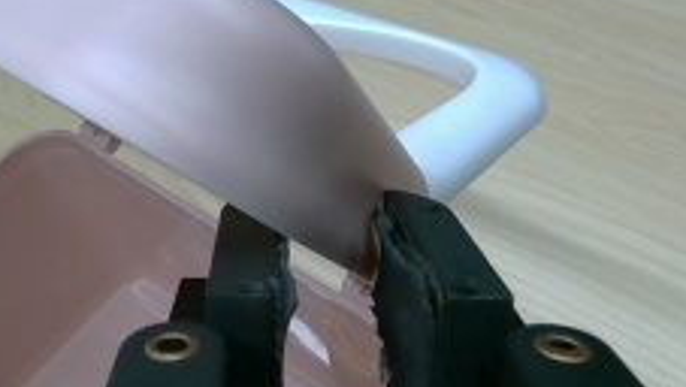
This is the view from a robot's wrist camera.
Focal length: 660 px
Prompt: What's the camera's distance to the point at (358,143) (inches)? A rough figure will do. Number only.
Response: 4

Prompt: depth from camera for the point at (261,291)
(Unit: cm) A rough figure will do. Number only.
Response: 8

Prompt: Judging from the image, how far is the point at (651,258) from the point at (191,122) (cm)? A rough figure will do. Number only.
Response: 34

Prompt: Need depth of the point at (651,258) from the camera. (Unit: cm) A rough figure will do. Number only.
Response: 36

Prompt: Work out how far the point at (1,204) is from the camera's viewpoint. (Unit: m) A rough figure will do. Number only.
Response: 0.29

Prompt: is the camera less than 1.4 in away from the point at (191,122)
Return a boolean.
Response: False

